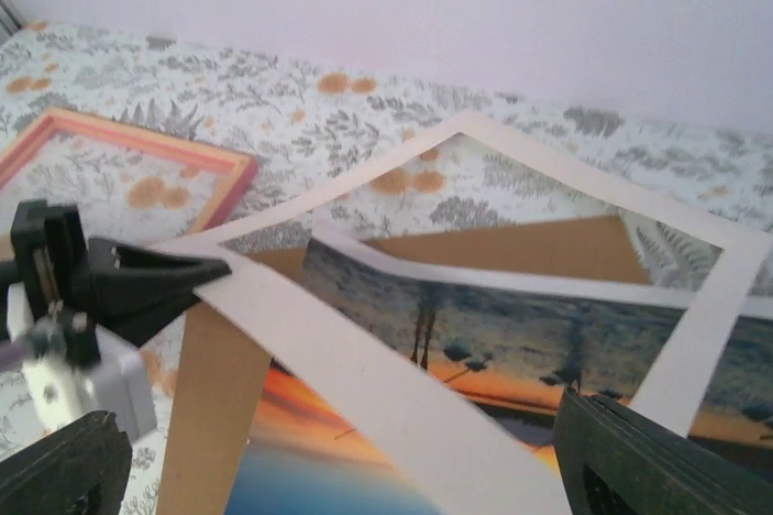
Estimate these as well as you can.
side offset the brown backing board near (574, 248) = Right: 0.206m.
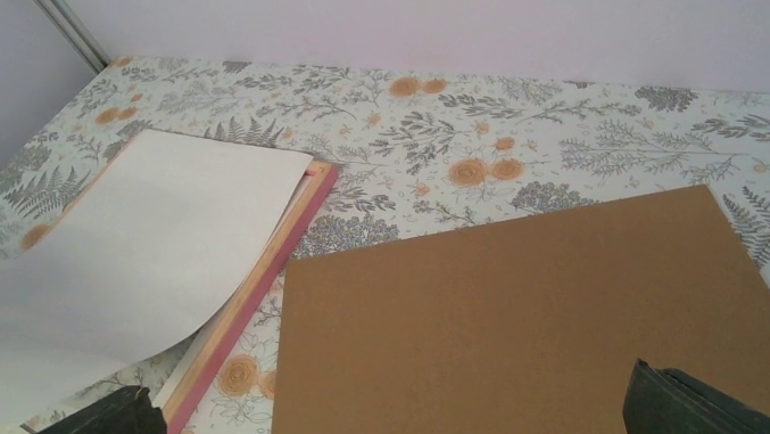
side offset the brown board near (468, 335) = Right: 0.061m.
